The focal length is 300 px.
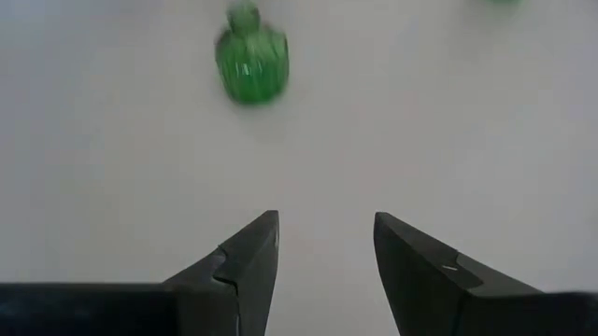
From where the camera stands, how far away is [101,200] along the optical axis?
0.832ft

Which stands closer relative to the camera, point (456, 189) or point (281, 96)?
point (456, 189)

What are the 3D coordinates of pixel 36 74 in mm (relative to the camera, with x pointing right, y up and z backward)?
(-268, 97, -302)

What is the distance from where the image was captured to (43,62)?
1.010 ft

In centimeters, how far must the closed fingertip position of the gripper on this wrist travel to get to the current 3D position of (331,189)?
15.4

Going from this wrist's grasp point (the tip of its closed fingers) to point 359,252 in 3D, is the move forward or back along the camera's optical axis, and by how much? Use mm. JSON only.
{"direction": "forward", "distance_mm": 132}

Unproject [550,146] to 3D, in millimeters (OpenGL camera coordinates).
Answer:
(238, 23, -284)

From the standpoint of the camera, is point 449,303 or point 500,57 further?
point 500,57

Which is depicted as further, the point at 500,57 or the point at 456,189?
the point at 500,57

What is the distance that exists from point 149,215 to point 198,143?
0.075 m

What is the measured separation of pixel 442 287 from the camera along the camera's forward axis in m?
0.064

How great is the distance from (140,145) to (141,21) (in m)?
0.157

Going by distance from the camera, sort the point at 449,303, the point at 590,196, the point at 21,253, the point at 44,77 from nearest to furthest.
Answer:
the point at 449,303 < the point at 21,253 < the point at 590,196 < the point at 44,77

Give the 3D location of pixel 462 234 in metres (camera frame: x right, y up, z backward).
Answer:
(0.135, -0.054, -0.249)

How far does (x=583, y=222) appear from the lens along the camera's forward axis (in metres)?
0.254

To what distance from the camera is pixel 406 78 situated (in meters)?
0.312

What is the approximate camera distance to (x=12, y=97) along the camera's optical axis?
0.955 feet

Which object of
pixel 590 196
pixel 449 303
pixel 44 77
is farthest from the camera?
pixel 44 77

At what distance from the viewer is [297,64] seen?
315 millimetres

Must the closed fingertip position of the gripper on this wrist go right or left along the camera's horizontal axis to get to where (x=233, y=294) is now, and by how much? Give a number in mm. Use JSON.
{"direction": "left", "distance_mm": 23}

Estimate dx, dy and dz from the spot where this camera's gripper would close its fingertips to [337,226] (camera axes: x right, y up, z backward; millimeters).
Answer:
(20, -29, -141)

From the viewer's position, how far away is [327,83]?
307mm

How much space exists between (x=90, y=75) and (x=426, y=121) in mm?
341

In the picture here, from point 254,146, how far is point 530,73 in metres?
0.303

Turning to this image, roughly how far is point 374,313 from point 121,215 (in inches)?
8.53

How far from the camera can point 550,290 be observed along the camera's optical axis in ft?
0.762

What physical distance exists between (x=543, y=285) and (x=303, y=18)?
1.115 ft
